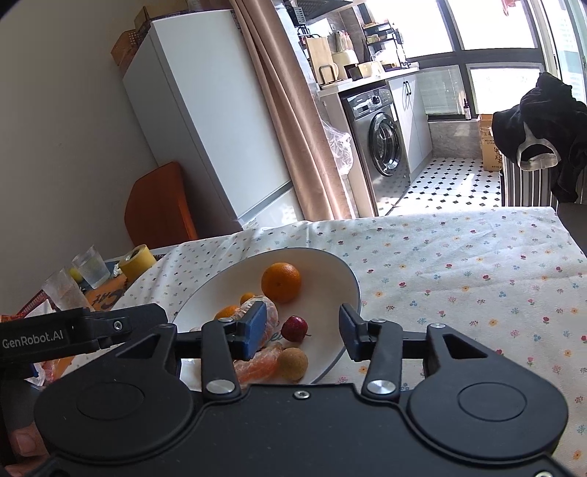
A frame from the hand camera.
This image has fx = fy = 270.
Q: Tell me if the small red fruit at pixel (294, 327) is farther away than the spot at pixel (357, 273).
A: Nope
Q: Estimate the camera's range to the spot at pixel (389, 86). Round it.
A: About 167 centimeters
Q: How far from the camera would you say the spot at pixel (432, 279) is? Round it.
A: About 26 centimeters
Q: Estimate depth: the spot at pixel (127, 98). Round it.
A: About 104 centimeters
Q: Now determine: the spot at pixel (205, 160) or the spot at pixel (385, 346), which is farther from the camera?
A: The spot at pixel (205, 160)
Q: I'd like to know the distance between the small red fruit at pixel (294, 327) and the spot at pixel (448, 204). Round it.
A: About 177 centimeters
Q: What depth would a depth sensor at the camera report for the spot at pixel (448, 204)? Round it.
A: About 166 centimeters
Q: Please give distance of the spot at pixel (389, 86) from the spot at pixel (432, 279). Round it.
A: About 190 centimeters
